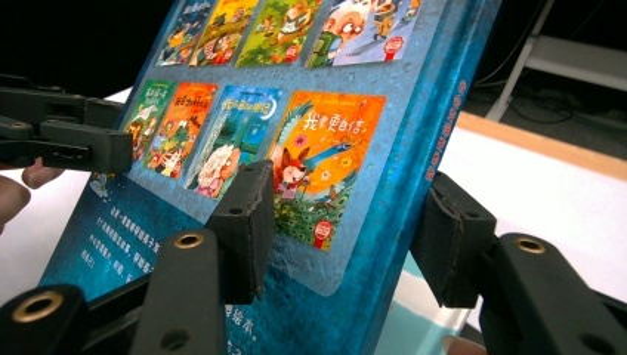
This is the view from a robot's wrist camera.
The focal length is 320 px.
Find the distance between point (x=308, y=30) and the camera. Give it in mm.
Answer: Close to 126 mm.
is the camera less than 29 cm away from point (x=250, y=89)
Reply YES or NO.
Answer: YES
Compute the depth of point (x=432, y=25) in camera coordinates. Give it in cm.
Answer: It's about 8.8 cm away.
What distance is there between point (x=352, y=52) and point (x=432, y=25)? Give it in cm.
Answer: Close to 2.5 cm.
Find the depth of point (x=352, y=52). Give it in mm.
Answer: About 102 mm from the camera.
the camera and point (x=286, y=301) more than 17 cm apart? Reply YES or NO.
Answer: NO
